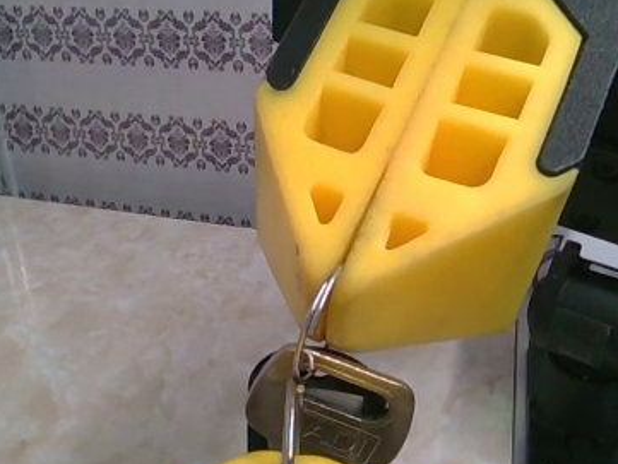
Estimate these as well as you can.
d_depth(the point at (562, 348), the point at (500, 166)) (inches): 13.9
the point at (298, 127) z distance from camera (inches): 4.1
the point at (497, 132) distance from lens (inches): 4.0
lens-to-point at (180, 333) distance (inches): 24.9
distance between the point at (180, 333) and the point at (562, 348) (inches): 13.4
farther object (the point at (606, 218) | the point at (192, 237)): point at (192, 237)
